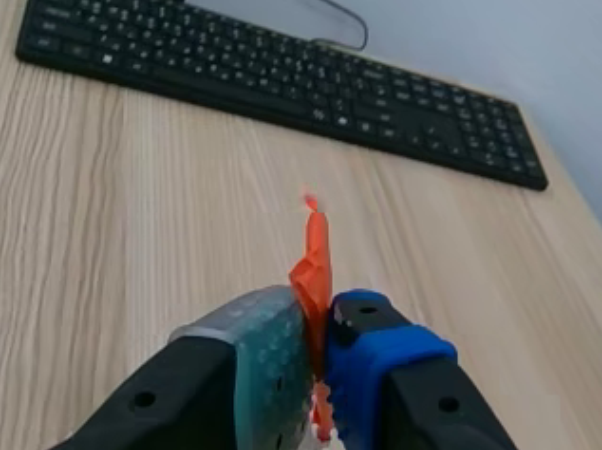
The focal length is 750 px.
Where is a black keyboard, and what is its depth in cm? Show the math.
Location: (280, 75)
Opposite edges: (26, 10), (529, 141)
Apparent span = sqrt((529 - 26)**2 + (141 - 10)**2) = 520 px
Actual span ~ 40.8 cm
Depth = focal length * actual span / apparent span = 750 * 40.8 / 520 = 58.8 cm
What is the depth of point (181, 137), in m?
0.48
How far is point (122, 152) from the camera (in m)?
0.45
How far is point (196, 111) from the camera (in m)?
0.51
